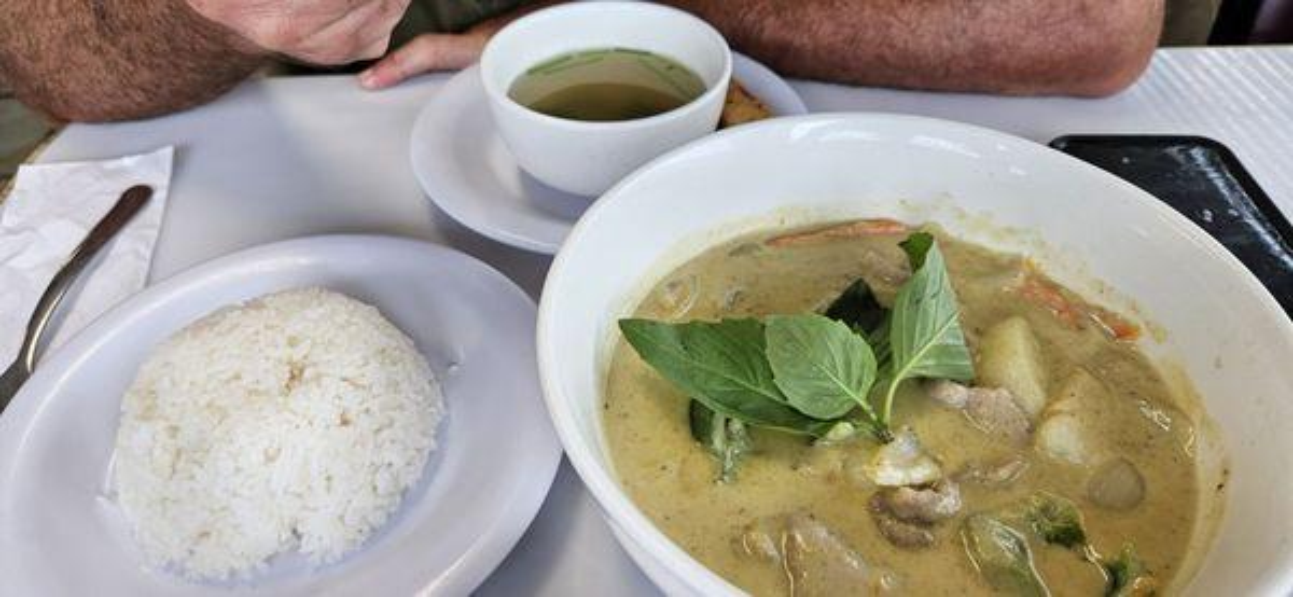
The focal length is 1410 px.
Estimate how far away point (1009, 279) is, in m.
0.464
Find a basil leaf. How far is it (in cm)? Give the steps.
Location: (720, 369)
Opposite edges: (621, 320), (826, 429)
Size in the image = sqrt((826 - 621)^2 + (429 - 320)^2) = 232 px
True size ≈ 6.5 cm
Depth = focal length * true size / size in the image = 1410 * 6.5 / 232 = 39.5 cm
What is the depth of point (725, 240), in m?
0.475
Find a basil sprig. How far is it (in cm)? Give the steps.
Location: (813, 358)
Opposite edges: (679, 389), (960, 328)
Size in the image = sqrt((960 - 679)^2 + (389 - 328)^2) = 288 px
True size ≈ 8.0 cm
Depth = focal length * true size / size in the image = 1410 * 8.0 / 288 = 39.2 cm
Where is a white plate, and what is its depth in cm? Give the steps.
Location: (496, 173)
Opposite edges: (419, 182), (802, 104)
Size in the image = sqrt((802 - 419)^2 + (182 - 104)^2) = 391 px
True size ≈ 15.6 cm
Depth = focal length * true size / size in the image = 1410 * 15.6 / 391 = 56.3 cm
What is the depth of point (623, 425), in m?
0.412
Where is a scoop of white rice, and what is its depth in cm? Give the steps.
Location: (274, 432)
Opposite edges: (123, 505), (425, 363)
Size in the image = sqrt((425 - 123)^2 + (505 - 363)^2) = 334 px
True size ≈ 10.7 cm
Depth = focal length * true size / size in the image = 1410 * 10.7 / 334 = 45.2 cm
